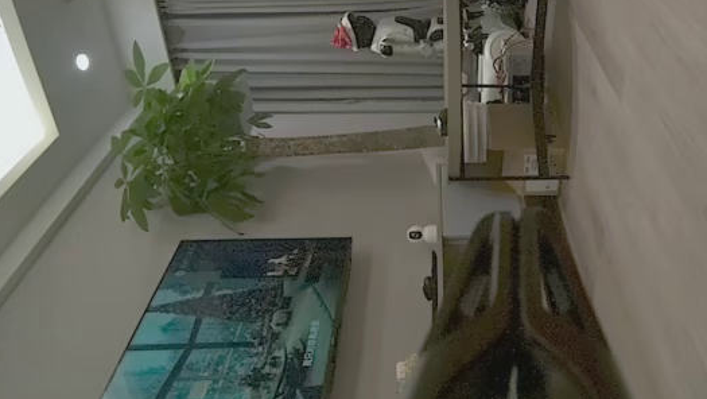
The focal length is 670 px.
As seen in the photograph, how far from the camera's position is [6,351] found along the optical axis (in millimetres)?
3076

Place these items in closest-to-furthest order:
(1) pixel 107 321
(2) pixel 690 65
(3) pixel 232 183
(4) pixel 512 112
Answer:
(2) pixel 690 65, (4) pixel 512 112, (1) pixel 107 321, (3) pixel 232 183

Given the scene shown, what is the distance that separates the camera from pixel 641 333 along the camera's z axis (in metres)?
1.61

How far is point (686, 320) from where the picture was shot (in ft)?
4.26

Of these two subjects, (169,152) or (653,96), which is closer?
(653,96)

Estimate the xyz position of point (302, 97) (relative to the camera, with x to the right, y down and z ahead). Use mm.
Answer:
(-296, -612, 4143)

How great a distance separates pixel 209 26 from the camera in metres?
4.08

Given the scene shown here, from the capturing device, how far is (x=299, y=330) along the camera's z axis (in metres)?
2.67

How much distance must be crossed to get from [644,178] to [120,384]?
203.5 cm

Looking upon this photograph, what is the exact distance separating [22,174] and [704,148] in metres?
3.44

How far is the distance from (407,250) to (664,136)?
1.66m

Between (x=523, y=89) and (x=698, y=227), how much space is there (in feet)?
5.50

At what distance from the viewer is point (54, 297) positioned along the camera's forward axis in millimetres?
3283

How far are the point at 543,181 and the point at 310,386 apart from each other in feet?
3.55

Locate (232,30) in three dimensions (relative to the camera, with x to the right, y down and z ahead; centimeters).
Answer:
(-68.8, -98.5, 404.9)

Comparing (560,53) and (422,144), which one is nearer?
(560,53)

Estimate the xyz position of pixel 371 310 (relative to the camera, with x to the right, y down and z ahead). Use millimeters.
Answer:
(79, 426, 2690)

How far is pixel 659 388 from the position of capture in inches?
59.22

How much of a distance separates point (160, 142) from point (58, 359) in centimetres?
107.3

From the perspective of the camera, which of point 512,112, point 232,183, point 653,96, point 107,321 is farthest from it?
point 232,183

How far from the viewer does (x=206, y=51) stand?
416.9 centimetres

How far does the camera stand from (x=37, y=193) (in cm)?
382.8
